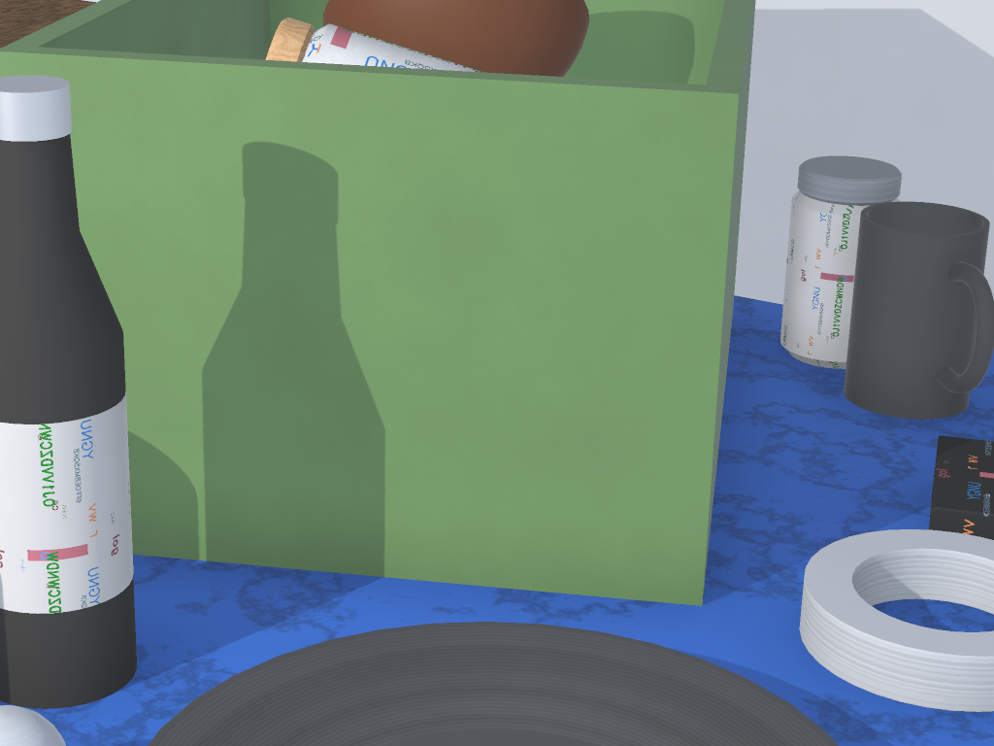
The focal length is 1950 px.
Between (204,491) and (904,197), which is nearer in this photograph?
(204,491)

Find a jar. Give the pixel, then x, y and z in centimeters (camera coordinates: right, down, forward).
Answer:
(828, 253), at (18.4, -6.7, 108.3)

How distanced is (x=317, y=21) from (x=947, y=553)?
0.530 meters

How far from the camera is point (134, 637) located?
2.476ft

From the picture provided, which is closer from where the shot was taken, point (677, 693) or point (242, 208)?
point (677, 693)

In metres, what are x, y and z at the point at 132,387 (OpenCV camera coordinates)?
(-0.156, 0.006, 0.830)

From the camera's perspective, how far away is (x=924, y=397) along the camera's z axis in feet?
3.394

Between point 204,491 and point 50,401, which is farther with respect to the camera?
point 204,491

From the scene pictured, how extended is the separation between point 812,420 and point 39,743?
51.5 cm

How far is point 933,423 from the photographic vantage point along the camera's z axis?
1.034m

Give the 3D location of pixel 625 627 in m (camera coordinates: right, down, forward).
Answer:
(0.053, 0.105, 0.806)

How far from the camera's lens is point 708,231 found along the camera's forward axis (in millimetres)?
770

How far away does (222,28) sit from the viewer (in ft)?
3.496

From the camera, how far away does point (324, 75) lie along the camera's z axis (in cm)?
77.2

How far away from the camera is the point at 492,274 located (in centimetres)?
79.0

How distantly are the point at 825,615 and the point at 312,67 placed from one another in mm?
299

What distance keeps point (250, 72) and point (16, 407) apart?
6.82 inches

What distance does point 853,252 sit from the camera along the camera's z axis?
1.080 meters

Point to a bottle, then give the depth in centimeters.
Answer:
(58, 426), 69.4 centimeters
